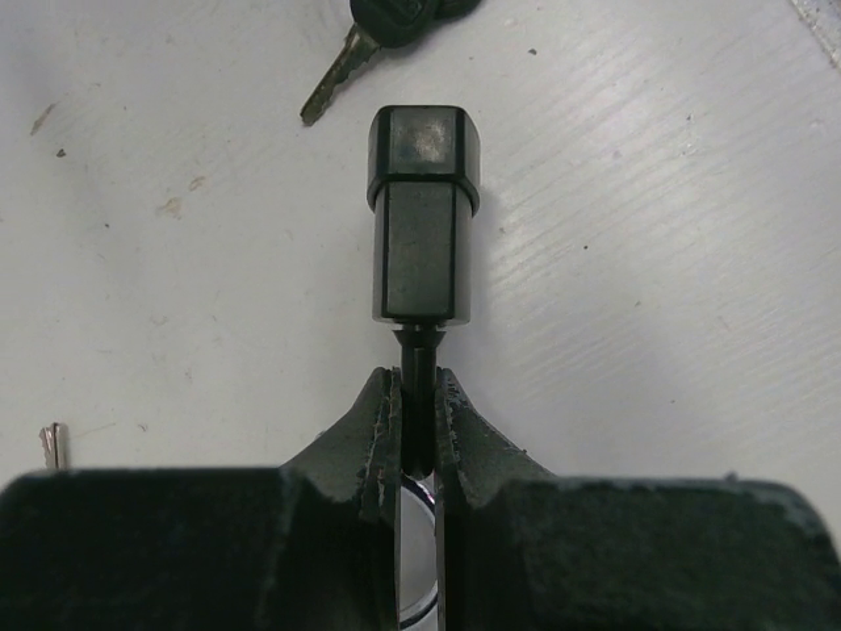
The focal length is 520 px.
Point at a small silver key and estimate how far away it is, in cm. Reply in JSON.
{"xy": [360, 46], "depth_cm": 16.9}
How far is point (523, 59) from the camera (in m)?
0.164
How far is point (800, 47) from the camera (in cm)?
14.9
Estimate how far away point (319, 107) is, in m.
0.175
